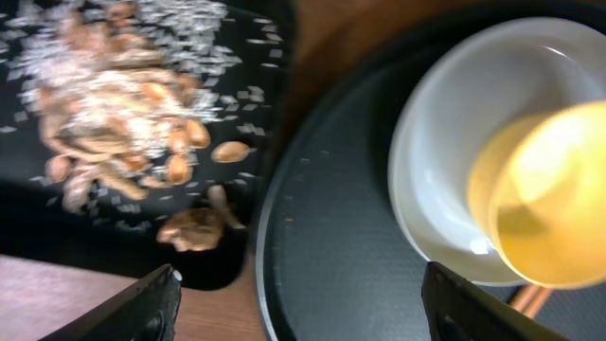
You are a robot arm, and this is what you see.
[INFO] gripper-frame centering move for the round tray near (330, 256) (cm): 2.1 to the right, 9.0 down
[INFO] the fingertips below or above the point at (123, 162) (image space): below
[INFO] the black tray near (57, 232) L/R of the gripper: left
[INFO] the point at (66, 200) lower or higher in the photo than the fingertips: higher
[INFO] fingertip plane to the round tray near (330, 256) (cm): 11.3
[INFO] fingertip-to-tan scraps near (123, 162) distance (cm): 16.6
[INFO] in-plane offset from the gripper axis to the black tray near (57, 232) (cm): 16.4 to the left, 5.4 down
